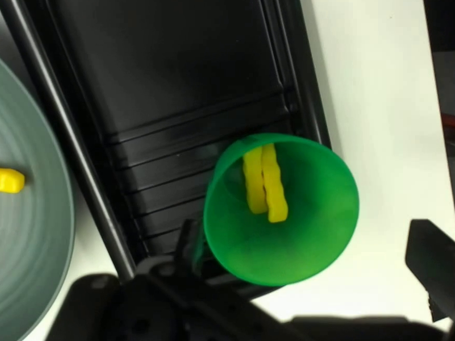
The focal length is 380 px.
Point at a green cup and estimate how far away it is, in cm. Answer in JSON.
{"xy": [273, 254], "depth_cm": 21.7}
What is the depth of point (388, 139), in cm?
27.1
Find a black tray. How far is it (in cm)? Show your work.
Location: (171, 73)
Endpoints: (59, 137), (305, 29)
Apparent size = √((305 - 59)² + (137 - 29)²) = 269 px
True size ≈ 15.6 cm
Distance = focal length × true size / apparent size = 380 × 15.6 / 269 = 22.0 cm
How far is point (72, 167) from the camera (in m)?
0.231
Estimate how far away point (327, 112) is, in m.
0.262
